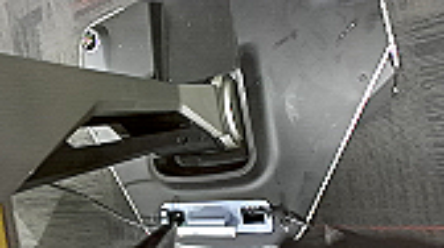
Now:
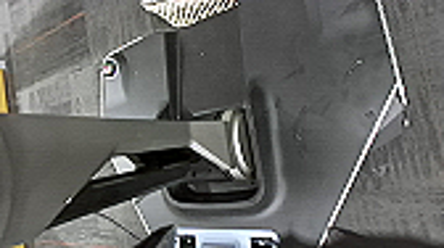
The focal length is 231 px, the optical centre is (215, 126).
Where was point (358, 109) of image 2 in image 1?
[350, 72]
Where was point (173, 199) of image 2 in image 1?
[159, 173]
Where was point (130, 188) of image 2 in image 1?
[112, 153]
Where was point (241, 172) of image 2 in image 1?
[233, 140]
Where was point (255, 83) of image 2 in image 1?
[244, 49]
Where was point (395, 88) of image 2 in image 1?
[387, 51]
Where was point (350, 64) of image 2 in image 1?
[343, 28]
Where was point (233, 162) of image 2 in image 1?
[225, 129]
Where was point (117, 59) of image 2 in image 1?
[98, 30]
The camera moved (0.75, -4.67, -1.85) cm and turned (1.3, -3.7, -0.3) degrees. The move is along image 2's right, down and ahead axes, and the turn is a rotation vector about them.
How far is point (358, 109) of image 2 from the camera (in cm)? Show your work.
Match in image 1: (350, 72)
Lens distortion: small
Corrected for the turn = (350, 72) rotated by (-1.3, 3.7, 0.3) degrees = (370, 76)
Shift in y = 76 - 109 = -33 px
Pixels from centre = 76 - 126 = -50 px
Depth = (focal length × move down - pixels from centre × move ahead) / shift = (231 × (-4.67) - (-50) × (-1.85)) / (-33) = (-1078.77 - 92.5) / (-33) = -1171.27 / (-33) = 35.5 cm
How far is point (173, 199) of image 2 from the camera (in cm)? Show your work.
Match in image 1: (159, 173)
Lens distortion: small
Corrected for the turn = (159, 173) rotated by (-1.3, 3.7, 0.3) degrees = (174, 178)
Shift in y = 178 - 199 = -21 px
Pixels from centre = 178 - 126 = 52 px
Depth = (focal length × move down - pixels from centre × move ahead) / shift = (231 × (-4.67) - 52 × (-1.85)) / (-21) = (-1078.77 - (-96.2)) / (-21) = -982.57 / (-21) = 46.8 cm
